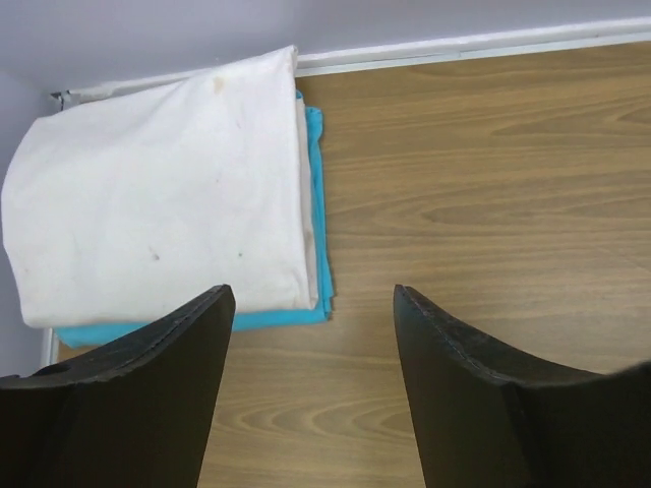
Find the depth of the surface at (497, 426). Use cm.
6.7
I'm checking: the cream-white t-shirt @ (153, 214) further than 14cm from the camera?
yes
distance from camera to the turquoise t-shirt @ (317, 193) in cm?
34.9
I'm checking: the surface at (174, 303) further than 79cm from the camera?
no
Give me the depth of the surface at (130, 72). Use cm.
40.9
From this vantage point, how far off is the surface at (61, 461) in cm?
6.2
